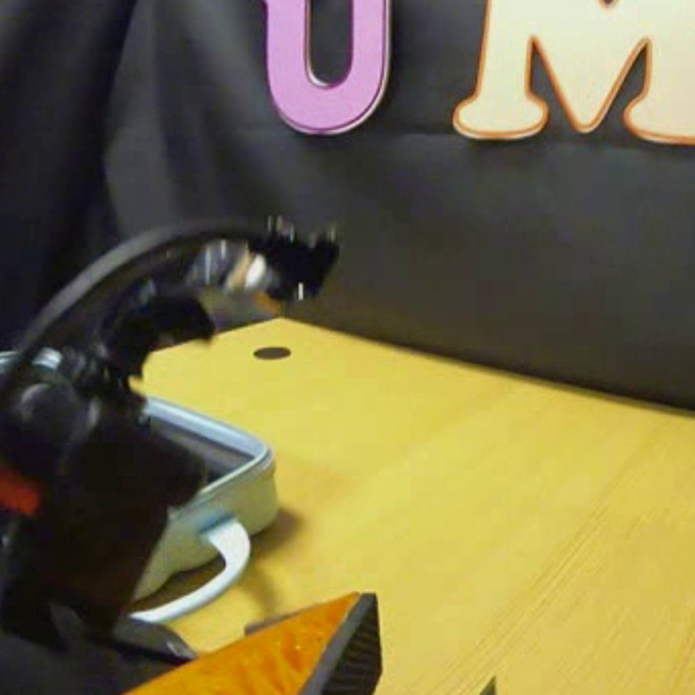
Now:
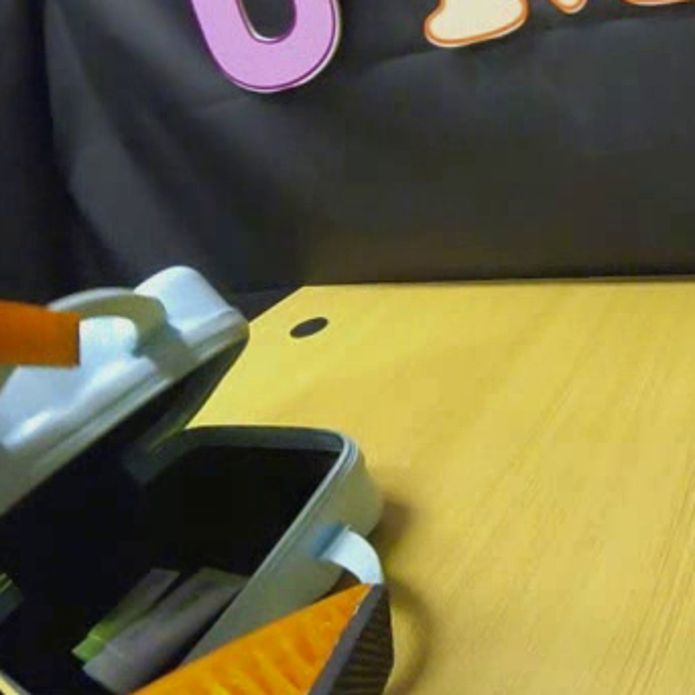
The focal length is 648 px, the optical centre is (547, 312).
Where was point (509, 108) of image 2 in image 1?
[505, 205]
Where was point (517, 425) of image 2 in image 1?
[413, 482]
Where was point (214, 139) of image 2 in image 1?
[245, 159]
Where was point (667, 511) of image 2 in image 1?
[509, 584]
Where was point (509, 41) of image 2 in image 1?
[522, 144]
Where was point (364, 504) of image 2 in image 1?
[260, 505]
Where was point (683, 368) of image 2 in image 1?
[579, 470]
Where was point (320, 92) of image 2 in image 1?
[349, 145]
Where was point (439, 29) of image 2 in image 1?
[466, 118]
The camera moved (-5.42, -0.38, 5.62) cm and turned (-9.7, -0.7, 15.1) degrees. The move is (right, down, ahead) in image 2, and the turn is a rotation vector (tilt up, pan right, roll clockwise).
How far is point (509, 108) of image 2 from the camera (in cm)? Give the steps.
In image 1: (505, 205)
Lens distortion: too large to triangulate
Estimated depth ≈ 69.9 cm
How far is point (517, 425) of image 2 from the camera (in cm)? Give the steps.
In image 1: (413, 482)
Lens distortion: too large to triangulate
Estimated depth ≈ 54.4 cm
